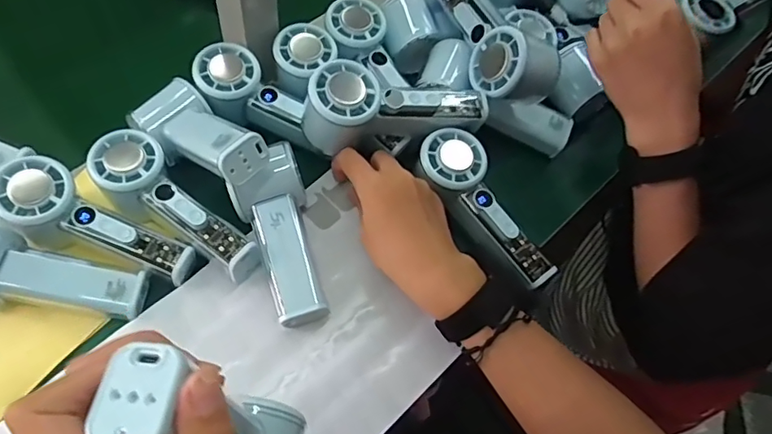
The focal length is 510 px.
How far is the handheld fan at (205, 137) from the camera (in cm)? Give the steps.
Edges: (149, 99), (251, 176)
Physical size ≈ 10.5 cm
Apparent size = √((251 − 149)² + (176 − 99)²) = 128 px
Depth = focal length × physical size / apparent size = 510 × 10.5 / 128 = 41.8 cm
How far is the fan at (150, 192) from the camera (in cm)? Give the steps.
Edges: (101, 137), (240, 283)
Physical size ≈ 16.3 cm
Apparent size = √((240 − 101)² + (283 − 137)²) = 202 px
Depth = focal length × physical size / apparent size = 510 × 16.3 / 202 = 41.2 cm
